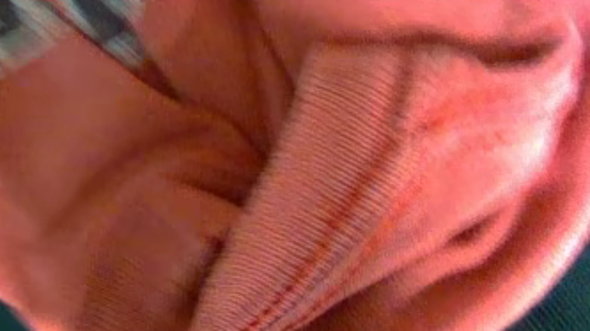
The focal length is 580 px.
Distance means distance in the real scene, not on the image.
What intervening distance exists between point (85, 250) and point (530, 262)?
3.31 inches

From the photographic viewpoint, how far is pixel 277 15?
0.105 metres

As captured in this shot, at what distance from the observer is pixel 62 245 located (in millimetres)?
108

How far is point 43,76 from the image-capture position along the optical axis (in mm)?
105

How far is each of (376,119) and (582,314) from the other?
2.52 inches

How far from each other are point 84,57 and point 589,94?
0.092m

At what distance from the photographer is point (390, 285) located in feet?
0.358

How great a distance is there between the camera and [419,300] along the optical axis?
0.362 feet

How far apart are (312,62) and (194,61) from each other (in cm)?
2.2

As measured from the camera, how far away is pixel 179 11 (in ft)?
0.348

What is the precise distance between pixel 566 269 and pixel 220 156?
0.074 m

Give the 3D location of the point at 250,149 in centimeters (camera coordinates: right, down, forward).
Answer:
(-0.9, -0.3, 10.9)

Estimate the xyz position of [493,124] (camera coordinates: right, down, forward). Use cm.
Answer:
(3.4, -0.7, 10.8)

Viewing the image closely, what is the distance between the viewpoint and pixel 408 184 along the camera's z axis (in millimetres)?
104

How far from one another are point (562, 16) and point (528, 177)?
29 mm

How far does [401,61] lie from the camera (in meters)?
0.102

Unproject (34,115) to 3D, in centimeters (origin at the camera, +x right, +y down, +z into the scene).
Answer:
(-5.1, -1.0, 10.6)

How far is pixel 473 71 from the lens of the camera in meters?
0.105
